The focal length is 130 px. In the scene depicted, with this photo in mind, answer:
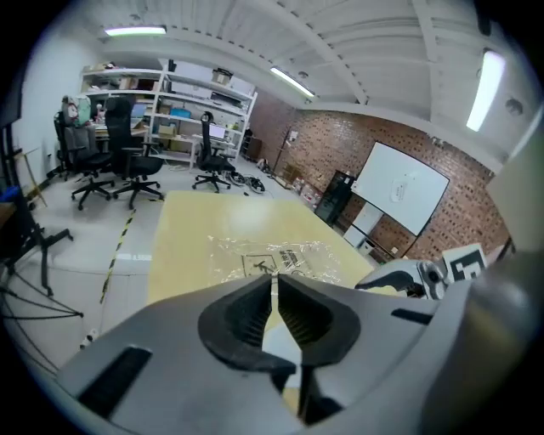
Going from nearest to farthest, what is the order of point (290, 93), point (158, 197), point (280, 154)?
point (158, 197) < point (290, 93) < point (280, 154)

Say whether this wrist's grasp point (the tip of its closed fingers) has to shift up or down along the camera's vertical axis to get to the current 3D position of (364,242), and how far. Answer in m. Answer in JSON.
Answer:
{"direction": "down", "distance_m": 0.480}

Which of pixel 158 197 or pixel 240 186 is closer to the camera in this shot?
pixel 158 197

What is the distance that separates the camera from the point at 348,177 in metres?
2.05

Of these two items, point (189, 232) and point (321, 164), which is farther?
point (321, 164)

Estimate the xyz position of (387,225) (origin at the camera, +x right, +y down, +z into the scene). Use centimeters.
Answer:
(203.6, 23.6, 183.0)

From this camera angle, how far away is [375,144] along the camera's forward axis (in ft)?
4.85

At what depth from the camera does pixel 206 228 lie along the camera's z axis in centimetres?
28.8

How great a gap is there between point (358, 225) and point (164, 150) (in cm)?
436.0

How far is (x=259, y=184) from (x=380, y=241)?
257.7cm

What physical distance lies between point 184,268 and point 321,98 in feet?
14.41

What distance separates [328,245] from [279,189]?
299.2 cm

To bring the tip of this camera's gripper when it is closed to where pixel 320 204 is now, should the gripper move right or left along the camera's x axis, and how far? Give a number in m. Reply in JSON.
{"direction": "right", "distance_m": 0.963}

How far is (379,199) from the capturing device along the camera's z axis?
1.52 meters

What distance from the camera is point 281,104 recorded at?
13.342 feet

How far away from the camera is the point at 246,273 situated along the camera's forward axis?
0.23 meters

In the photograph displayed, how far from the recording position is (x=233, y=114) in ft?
8.35

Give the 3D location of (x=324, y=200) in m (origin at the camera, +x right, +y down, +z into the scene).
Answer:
(1.033, -0.245, 2.448)

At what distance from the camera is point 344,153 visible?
2.46m

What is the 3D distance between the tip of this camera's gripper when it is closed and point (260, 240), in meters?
0.21

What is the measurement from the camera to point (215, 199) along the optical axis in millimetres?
408

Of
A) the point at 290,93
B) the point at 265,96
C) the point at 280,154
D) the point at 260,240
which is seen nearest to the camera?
the point at 260,240

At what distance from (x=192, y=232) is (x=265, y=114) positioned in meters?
6.33

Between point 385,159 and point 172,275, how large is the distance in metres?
2.32

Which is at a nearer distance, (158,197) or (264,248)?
(264,248)

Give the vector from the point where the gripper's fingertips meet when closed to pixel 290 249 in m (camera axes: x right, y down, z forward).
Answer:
(0.040, 0.045, 0.223)

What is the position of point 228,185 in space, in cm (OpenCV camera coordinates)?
(-79.1, -48.1, 221.7)
